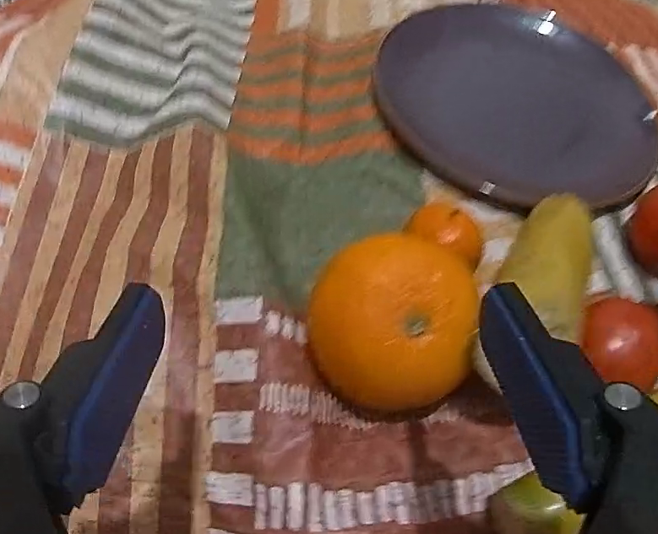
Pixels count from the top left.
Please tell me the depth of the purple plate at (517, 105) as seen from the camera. 12.0 inches, roughly.
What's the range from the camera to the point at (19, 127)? I'd say 9.7 inches.
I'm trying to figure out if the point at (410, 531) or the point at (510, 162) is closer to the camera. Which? That would be the point at (410, 531).
